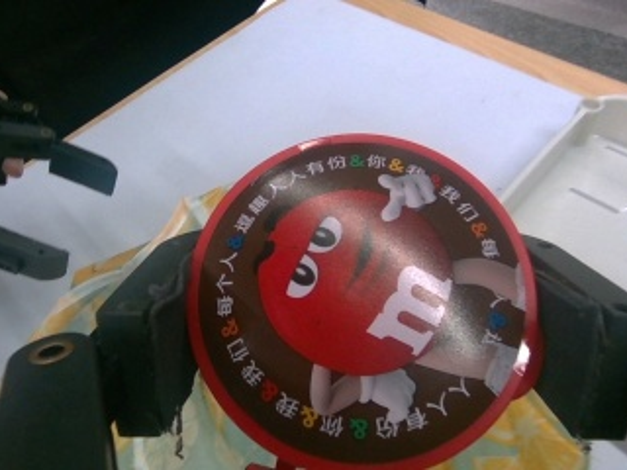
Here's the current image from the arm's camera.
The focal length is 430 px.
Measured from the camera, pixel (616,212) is 0.301 meters away.
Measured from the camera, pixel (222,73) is 0.463 meters away.
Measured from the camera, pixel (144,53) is 1.194 meters away.
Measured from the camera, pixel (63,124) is 1.154 meters away.
